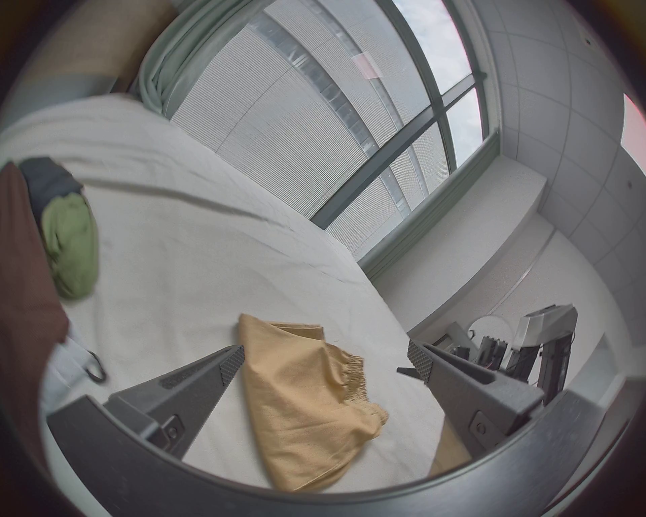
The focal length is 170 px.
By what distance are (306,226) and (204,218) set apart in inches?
30.02

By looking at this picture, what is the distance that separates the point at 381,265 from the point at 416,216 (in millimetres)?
670

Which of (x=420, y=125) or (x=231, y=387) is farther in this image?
(x=420, y=125)

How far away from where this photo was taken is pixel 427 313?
1.668 metres

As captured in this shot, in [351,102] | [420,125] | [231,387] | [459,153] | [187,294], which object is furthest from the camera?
[459,153]

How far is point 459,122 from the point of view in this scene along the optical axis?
122.5 cm

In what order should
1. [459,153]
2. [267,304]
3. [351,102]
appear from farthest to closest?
[459,153]
[351,102]
[267,304]

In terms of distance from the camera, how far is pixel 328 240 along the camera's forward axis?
4.201 ft

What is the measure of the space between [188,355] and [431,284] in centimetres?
209.1

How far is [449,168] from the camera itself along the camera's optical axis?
1.645 m

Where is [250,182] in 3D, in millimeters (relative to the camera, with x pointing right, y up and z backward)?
(-390, 411, -857)

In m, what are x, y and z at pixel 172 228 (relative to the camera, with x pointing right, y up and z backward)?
(-0.288, 0.058, -0.266)

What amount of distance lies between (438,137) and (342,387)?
2.121 meters

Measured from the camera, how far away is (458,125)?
1.248 metres

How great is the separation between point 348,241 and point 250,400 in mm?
1650

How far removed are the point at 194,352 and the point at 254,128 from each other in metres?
1.153

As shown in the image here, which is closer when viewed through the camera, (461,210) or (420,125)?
(420,125)

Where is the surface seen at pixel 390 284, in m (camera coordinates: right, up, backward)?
(0.820, -0.310, -2.011)

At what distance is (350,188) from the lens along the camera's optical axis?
136.0cm

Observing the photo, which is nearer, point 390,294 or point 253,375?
point 253,375

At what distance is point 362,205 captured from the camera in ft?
4.974

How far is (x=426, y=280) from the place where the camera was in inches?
69.95

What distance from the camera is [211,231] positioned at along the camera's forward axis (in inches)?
14.03
